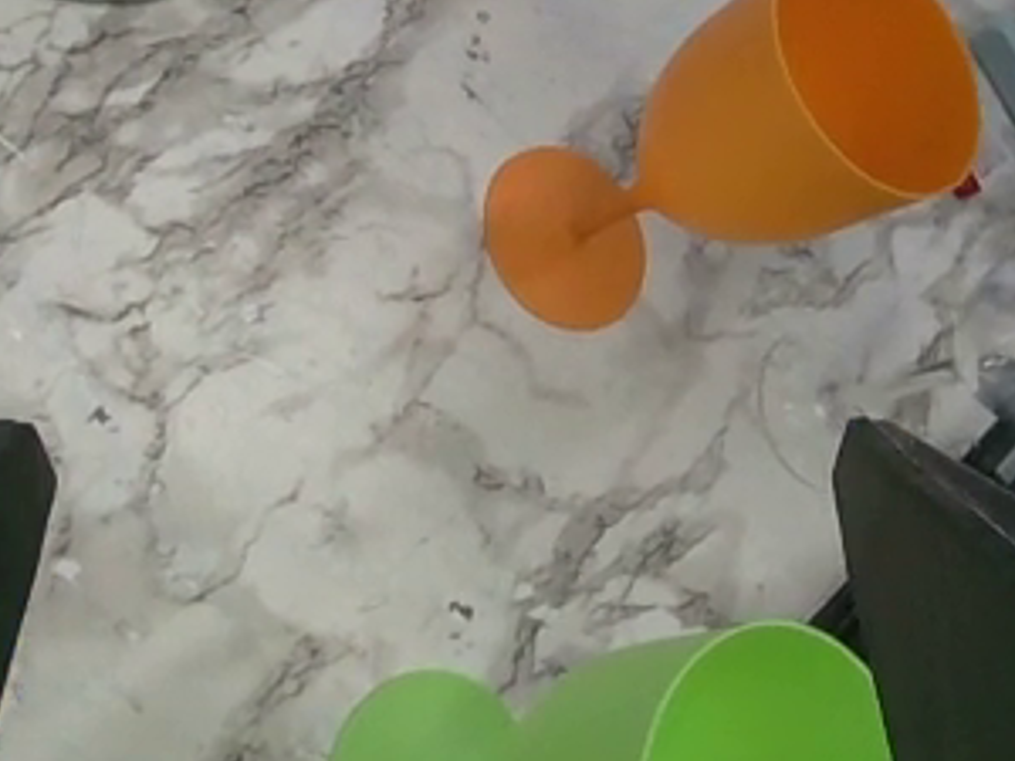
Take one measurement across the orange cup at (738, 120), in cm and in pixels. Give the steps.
Physical size ~ 18.3 cm
Edge pixels: (483, 222), (958, 34)
Size in the image = sqrt((958 - 483)**2 + (222 - 34)**2) = 511 px
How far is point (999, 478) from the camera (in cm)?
61.7
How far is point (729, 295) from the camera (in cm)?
55.7
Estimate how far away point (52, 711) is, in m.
0.37
